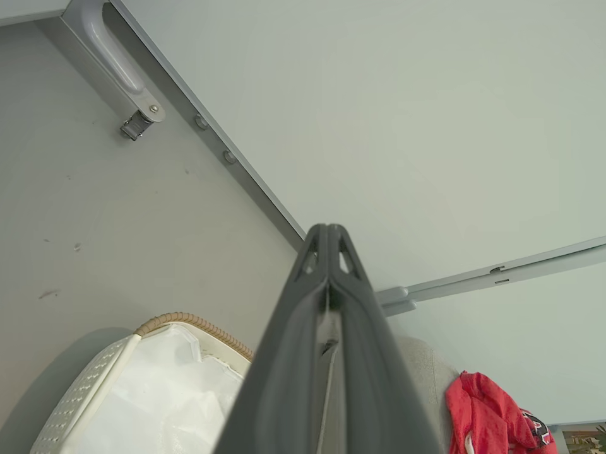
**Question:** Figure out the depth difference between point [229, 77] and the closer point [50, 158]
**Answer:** 13.7 centimetres.

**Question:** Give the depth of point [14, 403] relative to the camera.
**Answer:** 35.4 centimetres.

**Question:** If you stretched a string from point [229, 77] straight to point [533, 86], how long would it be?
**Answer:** 55.5 centimetres.

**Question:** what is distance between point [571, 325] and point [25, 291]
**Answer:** 123.7 centimetres.

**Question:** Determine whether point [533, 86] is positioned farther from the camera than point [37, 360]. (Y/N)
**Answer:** Y.

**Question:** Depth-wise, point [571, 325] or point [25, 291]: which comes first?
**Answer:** Point [25, 291].

